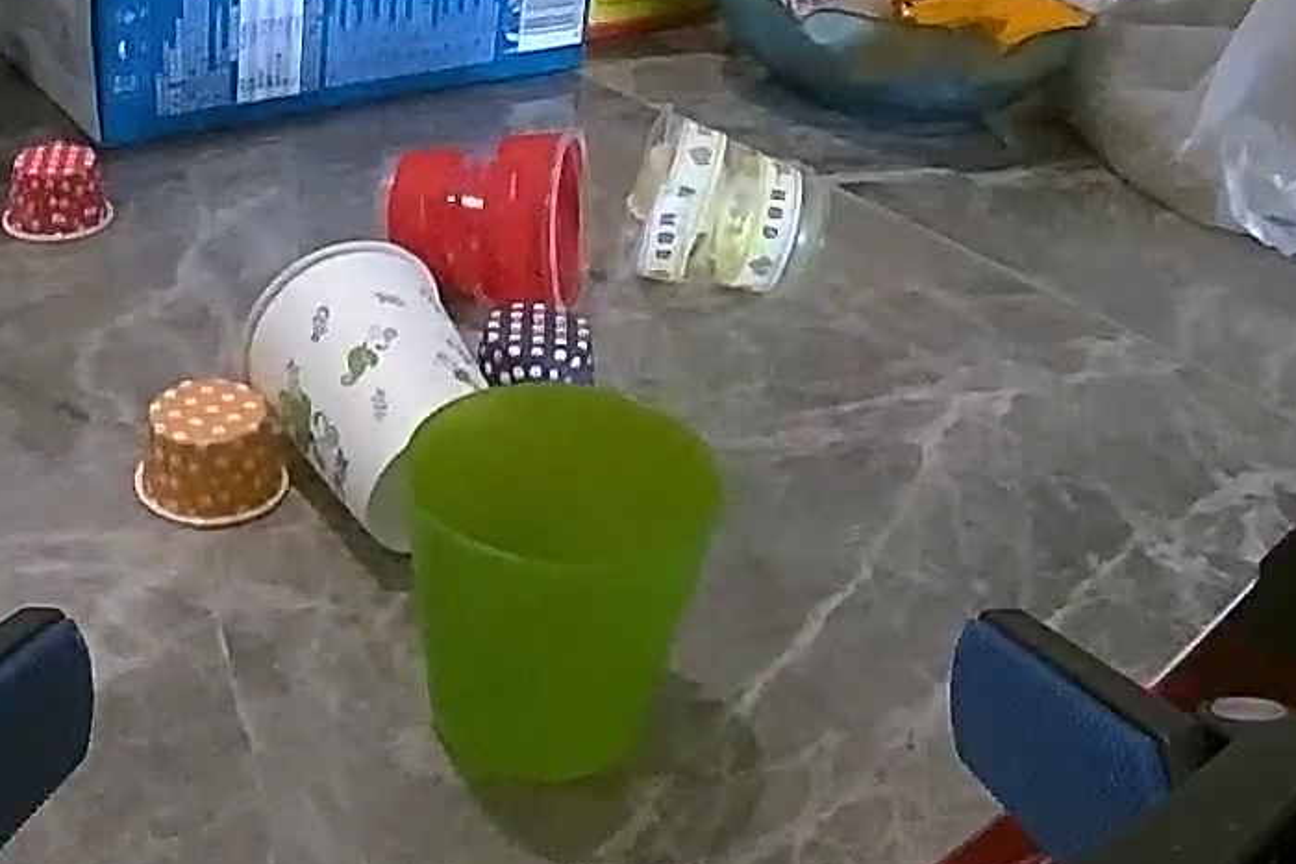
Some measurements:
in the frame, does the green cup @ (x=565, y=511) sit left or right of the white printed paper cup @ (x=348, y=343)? right
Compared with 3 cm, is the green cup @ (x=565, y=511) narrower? no
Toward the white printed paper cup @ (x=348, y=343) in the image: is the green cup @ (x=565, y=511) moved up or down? up
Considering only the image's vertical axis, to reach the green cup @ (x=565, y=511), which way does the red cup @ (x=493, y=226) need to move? down
